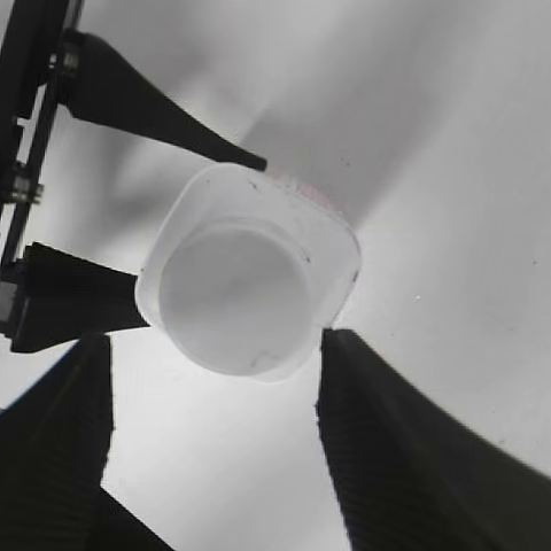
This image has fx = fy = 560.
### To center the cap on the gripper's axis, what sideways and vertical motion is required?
0.2 in right, then 0.3 in up

